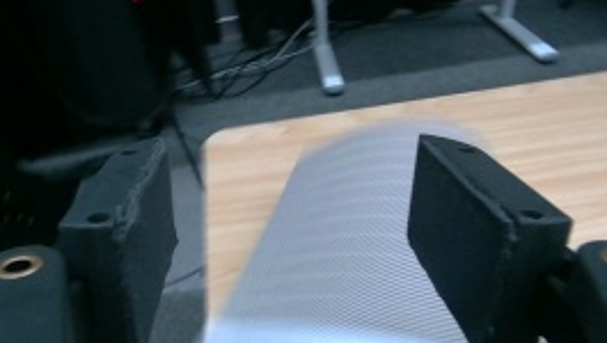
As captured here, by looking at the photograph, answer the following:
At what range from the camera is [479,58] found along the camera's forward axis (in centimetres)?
175.9

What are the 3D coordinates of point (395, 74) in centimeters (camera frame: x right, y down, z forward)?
(30.4, -32.5, 171.2)

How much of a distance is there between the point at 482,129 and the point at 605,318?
0.443 meters

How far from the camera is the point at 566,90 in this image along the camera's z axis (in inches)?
21.12

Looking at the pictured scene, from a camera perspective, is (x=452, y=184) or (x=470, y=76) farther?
(x=470, y=76)

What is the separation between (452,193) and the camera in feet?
0.322

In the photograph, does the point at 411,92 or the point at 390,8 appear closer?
the point at 411,92

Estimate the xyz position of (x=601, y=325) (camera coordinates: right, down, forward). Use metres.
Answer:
(0.039, 0.020, 0.067)

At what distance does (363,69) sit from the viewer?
1749 millimetres

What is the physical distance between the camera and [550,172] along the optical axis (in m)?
0.430

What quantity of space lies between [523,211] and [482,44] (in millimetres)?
1913

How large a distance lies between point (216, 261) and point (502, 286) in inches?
11.87

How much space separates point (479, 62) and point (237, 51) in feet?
2.927

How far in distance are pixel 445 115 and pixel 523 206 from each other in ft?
1.449

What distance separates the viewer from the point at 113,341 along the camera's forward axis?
0.079 m

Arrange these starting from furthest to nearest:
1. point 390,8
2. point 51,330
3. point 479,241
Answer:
point 390,8 > point 479,241 > point 51,330

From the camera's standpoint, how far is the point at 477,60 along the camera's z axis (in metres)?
1.751

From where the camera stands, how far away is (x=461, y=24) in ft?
6.563

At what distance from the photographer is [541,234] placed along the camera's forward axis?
0.265 ft

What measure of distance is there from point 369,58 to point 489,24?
0.523 meters

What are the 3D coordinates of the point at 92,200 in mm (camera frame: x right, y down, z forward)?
(-35, 5, 79)

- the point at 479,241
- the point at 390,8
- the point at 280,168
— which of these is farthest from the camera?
the point at 390,8

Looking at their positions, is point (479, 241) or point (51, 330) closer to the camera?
point (51, 330)
